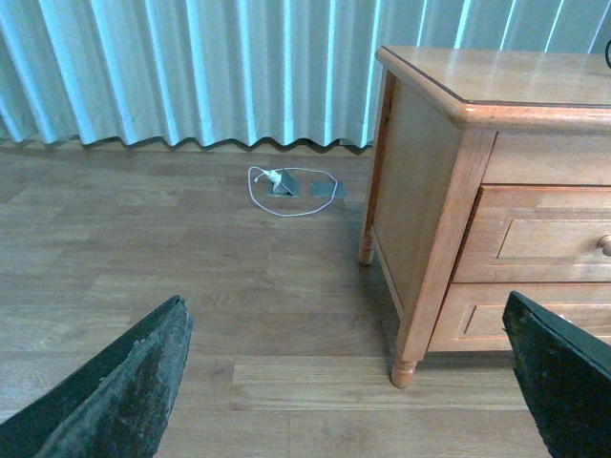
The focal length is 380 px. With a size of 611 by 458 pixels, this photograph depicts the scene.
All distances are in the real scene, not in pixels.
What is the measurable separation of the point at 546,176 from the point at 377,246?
0.435 meters

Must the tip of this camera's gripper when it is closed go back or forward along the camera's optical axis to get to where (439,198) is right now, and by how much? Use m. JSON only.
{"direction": "forward", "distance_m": 0.353}

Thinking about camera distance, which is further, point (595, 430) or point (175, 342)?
point (175, 342)

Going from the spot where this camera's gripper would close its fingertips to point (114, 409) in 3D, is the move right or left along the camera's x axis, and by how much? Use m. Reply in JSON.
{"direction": "left", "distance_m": 0.044}

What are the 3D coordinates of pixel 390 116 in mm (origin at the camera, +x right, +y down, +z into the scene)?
(160, -220, 710)

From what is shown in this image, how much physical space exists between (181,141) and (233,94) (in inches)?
12.18

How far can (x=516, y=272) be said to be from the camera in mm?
510

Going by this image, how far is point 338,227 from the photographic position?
1.122 metres

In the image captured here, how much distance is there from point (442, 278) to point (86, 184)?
48.44 inches

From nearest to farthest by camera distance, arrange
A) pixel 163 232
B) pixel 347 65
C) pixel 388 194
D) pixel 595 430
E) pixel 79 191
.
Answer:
pixel 595 430 → pixel 388 194 → pixel 163 232 → pixel 79 191 → pixel 347 65

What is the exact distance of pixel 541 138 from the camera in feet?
1.317

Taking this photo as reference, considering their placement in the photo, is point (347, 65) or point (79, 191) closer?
point (79, 191)

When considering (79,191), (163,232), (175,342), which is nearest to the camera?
(175,342)

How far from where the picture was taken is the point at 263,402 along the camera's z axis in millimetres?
650

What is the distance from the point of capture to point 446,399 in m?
0.660

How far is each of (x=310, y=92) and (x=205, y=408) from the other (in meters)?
1.208

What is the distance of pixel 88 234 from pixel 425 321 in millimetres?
927

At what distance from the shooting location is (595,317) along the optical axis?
56.8cm

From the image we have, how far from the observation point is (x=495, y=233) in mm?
471

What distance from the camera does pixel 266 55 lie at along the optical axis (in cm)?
139.5

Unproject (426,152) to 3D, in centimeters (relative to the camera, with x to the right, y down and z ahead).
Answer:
(16.0, -10.9, 50.4)

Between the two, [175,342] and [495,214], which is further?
[495,214]

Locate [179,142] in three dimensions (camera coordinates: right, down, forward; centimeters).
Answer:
(-52.4, -38.4, 158.9)

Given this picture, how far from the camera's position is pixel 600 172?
0.433 metres

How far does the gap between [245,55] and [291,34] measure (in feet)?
0.585

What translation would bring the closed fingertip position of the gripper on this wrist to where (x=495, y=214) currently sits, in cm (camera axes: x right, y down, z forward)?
(21.9, -4.6, 35.4)

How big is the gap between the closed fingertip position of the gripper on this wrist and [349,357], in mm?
672
